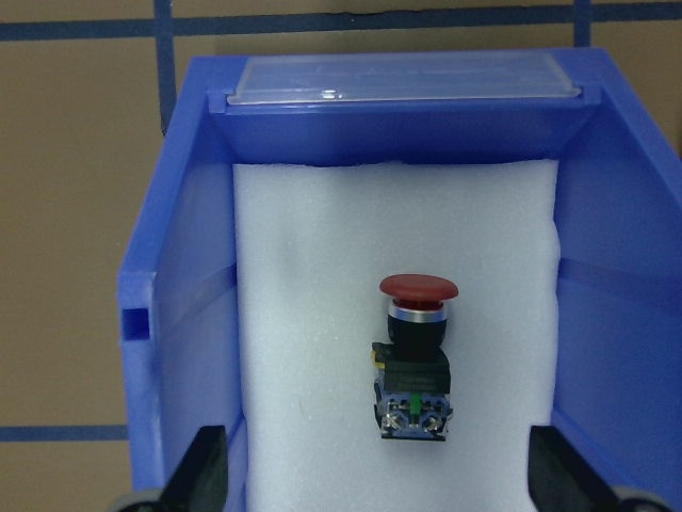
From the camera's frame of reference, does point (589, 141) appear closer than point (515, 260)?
Yes

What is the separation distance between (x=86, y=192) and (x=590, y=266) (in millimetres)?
277

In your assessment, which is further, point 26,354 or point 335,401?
point 26,354

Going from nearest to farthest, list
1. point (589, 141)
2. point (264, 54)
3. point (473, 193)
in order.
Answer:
1. point (589, 141)
2. point (473, 193)
3. point (264, 54)

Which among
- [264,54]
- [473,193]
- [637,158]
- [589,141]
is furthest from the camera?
[264,54]

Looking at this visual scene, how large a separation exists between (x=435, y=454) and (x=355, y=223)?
0.14 meters

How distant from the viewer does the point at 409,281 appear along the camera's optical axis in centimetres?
24.9

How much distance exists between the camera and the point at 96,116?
0.937ft

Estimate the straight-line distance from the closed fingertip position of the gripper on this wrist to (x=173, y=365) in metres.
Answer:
0.08

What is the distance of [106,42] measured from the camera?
0.28 metres

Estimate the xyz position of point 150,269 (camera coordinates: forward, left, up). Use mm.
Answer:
(161, 63, -4)

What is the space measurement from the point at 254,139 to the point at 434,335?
131 mm

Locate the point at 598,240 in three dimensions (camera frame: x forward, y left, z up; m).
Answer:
(0.228, -0.118, 0.008)

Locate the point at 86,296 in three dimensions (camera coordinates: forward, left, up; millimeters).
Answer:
(296, 154, -23)

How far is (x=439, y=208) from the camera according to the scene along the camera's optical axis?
0.863 feet

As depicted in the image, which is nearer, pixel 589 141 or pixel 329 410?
pixel 589 141

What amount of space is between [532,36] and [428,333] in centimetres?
18.3

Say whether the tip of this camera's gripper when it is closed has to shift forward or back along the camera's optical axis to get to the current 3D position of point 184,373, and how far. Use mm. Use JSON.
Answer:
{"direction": "forward", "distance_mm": 28}

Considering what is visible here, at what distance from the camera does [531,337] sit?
27.0cm

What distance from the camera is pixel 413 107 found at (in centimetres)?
22.4

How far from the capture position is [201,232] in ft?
0.69

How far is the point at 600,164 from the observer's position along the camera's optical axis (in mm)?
225

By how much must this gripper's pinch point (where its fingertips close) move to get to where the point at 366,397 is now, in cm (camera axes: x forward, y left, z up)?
(11.3, 0.0, -1.9)

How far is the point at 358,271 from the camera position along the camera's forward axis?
10.48 inches

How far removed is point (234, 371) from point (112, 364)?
0.09 metres

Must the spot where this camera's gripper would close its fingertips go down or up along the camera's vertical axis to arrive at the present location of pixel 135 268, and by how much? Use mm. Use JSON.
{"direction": "up", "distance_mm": 54}

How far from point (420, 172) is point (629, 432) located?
0.15m
